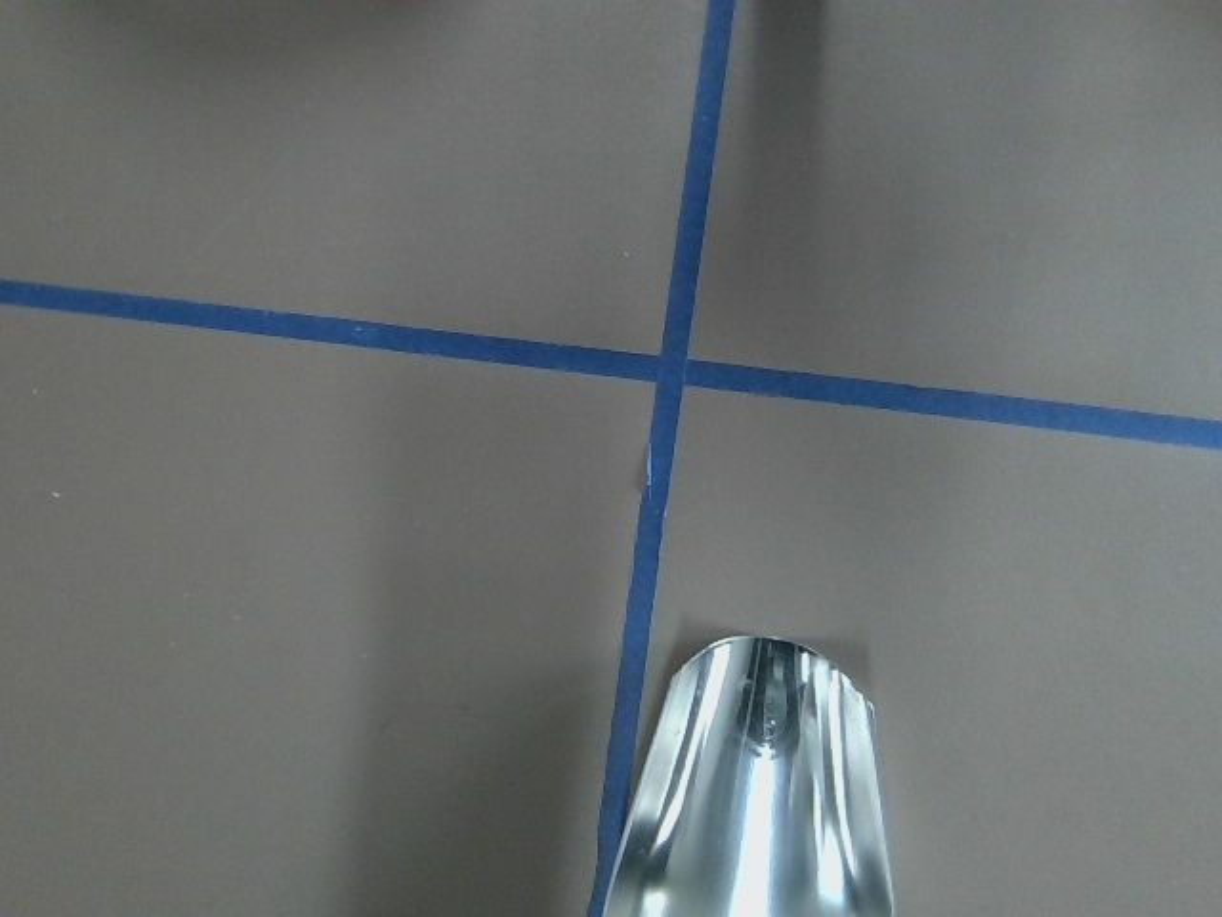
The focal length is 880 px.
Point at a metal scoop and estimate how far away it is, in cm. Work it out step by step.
Pixel: (764, 791)
Opposite edges: (640, 776), (879, 776)
Size in pixels = 879 - 640 = 239 px
True size ≈ 8.6 cm
Depth = focal length · true size / size in pixels = 880 · 8.6 / 239 = 31.7 cm
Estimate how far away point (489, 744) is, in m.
0.35
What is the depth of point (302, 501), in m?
0.35
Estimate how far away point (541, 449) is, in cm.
34.3
